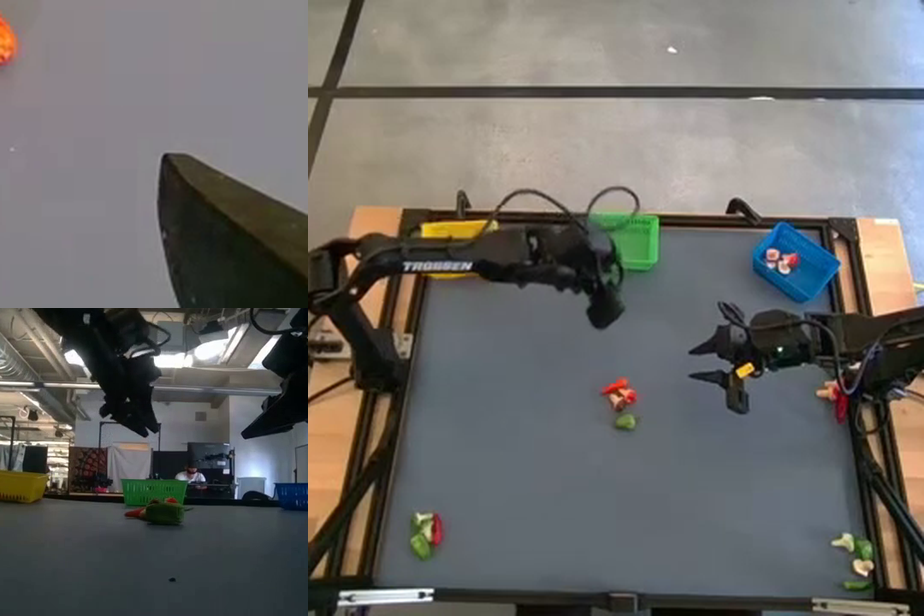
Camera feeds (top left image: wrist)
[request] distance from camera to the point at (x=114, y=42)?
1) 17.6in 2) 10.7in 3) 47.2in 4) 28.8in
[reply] 2
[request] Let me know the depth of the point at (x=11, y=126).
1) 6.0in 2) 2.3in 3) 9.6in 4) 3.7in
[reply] 3
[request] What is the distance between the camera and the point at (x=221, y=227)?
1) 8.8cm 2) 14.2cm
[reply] 1
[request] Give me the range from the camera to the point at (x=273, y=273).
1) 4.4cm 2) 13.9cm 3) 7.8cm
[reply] 3
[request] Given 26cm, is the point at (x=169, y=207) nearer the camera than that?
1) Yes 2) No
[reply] 1
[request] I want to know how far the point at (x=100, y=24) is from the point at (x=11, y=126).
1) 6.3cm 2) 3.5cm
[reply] 1
